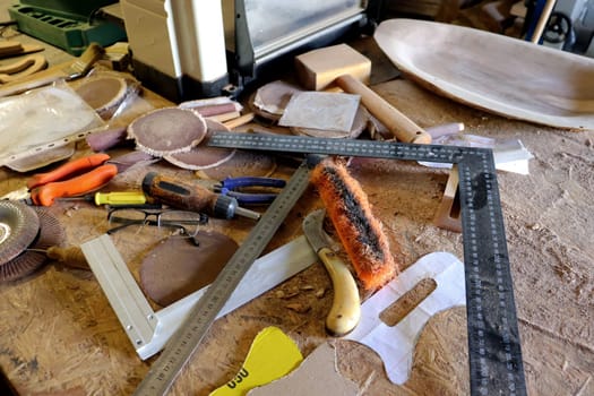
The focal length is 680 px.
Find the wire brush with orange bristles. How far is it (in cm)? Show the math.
Position in the image: (355, 224)
Opposite edges: (324, 158), (385, 284)
Span in the image = √((385 - 324)² + (284 - 158)²) = 140 px
True span ≈ 18.7 cm
Distance = focal length × true span / span in the image = 680 × 18.7 / 140 = 90.8 cm
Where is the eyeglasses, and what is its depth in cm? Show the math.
Position in the image: (157, 220)
Opposite edges: (108, 217), (207, 222)
Span in the image = √((207 - 108)² + (222 - 217)²) = 99 px
True span ≈ 14.0 cm
Distance = focal length × true span / span in the image = 680 × 14.0 / 99 = 96.2 cm
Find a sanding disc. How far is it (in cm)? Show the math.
Position in the image: (184, 265)
Opposite edges: (143, 287), (234, 241)
Span in the image = √((234 - 143)² + (287 - 241)²) = 102 px
True span ≈ 13.6 cm
Distance = focal length × true span / span in the image = 680 × 13.6 / 102 = 90.7 cm
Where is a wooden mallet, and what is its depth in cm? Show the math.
Position in the image: (354, 83)
Opposite edges: (306, 52), (430, 141)
Span in the image = √((430 - 306)² + (141 - 52)²) = 153 px
True span ≈ 27.6 cm
Distance = focal length × true span / span in the image = 680 × 27.6 / 153 = 122.7 cm
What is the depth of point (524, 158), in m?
1.093
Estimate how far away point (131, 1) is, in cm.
115.1
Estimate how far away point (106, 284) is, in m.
0.856
